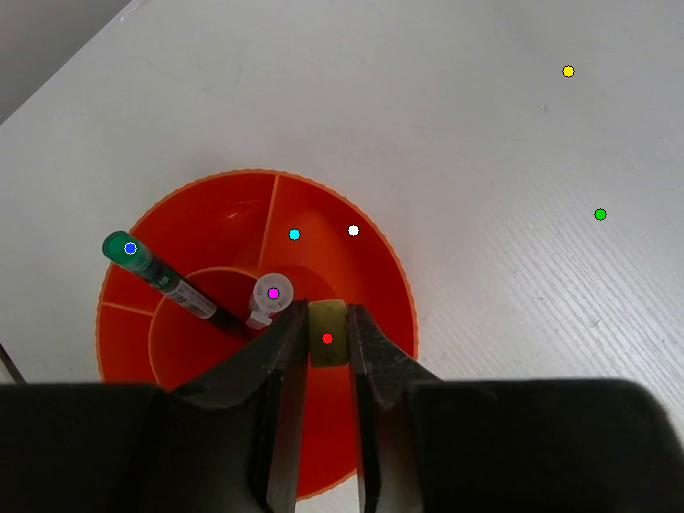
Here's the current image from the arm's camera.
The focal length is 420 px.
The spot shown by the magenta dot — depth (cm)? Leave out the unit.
14.4
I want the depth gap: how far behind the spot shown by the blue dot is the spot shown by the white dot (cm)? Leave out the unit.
7.0
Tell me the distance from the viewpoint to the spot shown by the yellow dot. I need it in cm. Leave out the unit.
25.0
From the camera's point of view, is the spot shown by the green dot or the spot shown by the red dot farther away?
spot shown by the green dot
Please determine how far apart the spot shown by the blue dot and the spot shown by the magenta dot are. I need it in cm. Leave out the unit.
4.7
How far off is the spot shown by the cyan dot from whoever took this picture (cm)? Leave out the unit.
19.1
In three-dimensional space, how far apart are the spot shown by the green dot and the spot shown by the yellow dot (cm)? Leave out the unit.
8.9
